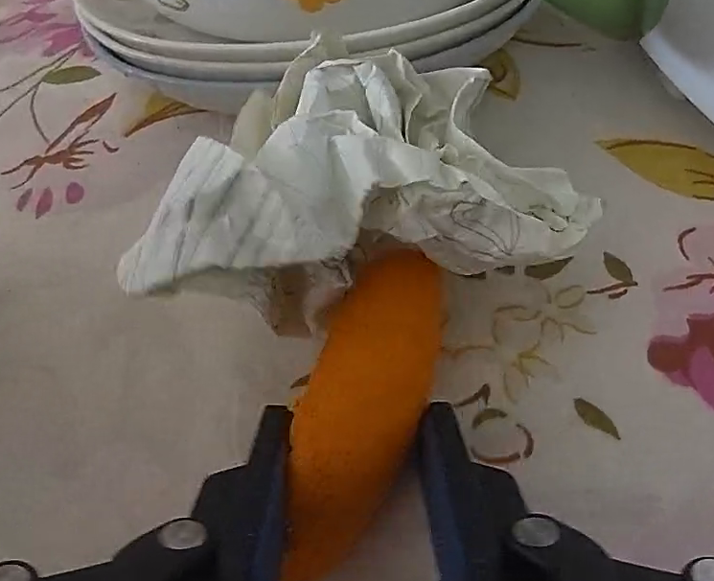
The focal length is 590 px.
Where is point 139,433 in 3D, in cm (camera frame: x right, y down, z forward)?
(-5.3, 3.5, 13.4)

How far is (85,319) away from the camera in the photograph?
15.1cm

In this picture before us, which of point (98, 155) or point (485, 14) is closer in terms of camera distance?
point (485, 14)

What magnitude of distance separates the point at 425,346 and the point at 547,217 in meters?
0.04

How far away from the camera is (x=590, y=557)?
71mm

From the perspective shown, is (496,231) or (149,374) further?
(149,374)

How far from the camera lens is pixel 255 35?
0.470ft

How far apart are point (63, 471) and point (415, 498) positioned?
8.6 centimetres

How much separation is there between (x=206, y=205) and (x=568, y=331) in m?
0.09

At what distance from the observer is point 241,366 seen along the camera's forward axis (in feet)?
0.46

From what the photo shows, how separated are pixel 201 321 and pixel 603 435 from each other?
0.335ft

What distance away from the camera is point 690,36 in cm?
14.4

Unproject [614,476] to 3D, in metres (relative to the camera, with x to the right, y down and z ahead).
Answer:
(0.058, 0.042, 0.119)

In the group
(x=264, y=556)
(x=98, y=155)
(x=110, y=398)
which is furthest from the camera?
(x=98, y=155)

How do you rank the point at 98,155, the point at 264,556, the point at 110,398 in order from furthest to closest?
the point at 98,155
the point at 110,398
the point at 264,556

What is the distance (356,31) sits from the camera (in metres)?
0.14

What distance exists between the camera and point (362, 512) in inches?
4.29

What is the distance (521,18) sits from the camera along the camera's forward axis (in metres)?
0.16

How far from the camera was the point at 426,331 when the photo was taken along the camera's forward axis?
12.2 centimetres

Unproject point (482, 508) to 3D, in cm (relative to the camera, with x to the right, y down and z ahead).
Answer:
(1.9, 3.4, 8.5)

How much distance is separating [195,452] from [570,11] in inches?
5.55

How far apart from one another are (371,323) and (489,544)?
0.05 m

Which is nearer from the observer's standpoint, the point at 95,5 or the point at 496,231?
the point at 496,231
